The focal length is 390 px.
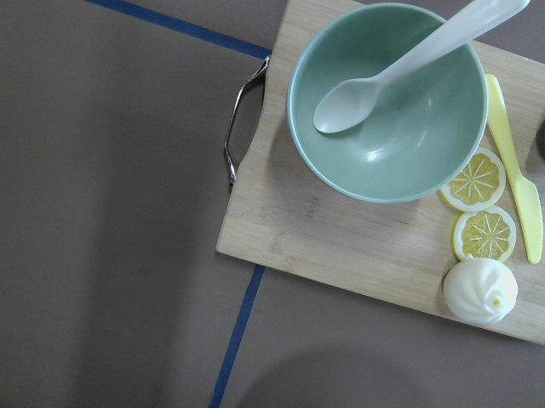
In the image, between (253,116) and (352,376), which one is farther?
(352,376)

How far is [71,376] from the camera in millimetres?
360

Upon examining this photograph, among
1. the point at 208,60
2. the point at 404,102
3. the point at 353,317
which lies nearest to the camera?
the point at 404,102

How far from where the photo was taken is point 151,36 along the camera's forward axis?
33.9 cm

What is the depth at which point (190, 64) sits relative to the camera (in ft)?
1.119

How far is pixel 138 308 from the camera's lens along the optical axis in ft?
1.170

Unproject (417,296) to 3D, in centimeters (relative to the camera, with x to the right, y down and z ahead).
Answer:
(13.1, 8.5, 35.8)

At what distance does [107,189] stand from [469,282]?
1.052ft

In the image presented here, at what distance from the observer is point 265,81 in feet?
1.124

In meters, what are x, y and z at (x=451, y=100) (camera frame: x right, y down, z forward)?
(0.132, -0.076, 0.293)

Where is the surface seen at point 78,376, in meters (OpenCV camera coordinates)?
(-0.179, 0.160, 0.360)

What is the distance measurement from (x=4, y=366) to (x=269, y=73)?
356 mm

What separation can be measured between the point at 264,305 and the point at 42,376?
21.4 cm

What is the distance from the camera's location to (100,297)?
355 mm

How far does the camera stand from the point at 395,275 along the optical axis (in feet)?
1.165

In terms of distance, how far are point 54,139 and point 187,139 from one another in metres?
0.116

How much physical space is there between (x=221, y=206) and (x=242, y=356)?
0.141 metres

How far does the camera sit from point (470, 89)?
27.9 cm

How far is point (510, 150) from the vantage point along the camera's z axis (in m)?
0.347

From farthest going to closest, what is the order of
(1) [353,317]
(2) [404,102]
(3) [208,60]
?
(1) [353,317] → (3) [208,60] → (2) [404,102]

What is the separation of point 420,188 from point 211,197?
0.175m

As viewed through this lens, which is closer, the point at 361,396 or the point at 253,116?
the point at 253,116

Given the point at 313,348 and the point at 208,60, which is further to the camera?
the point at 313,348
